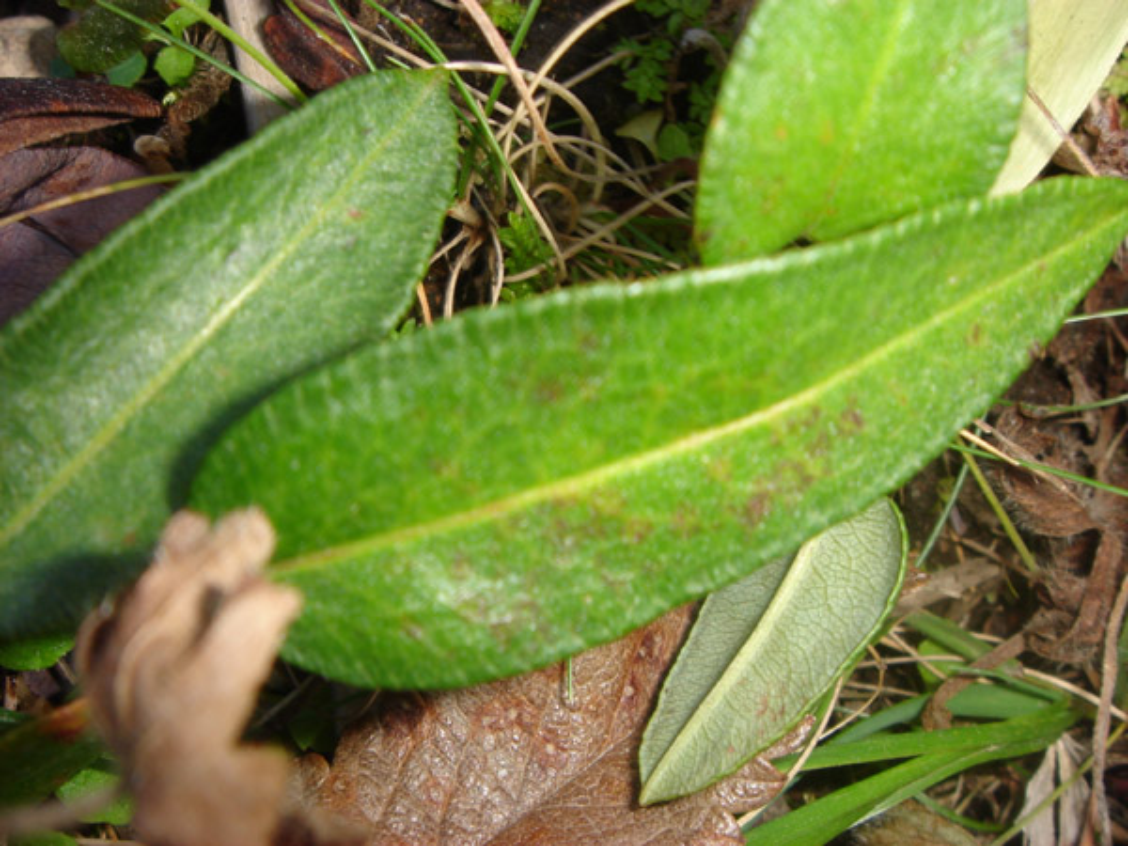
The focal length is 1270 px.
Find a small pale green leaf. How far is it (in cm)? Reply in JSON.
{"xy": [771, 651], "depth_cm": 9.8}
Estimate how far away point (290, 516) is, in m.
0.075
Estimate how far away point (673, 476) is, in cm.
7.6
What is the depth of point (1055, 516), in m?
0.124
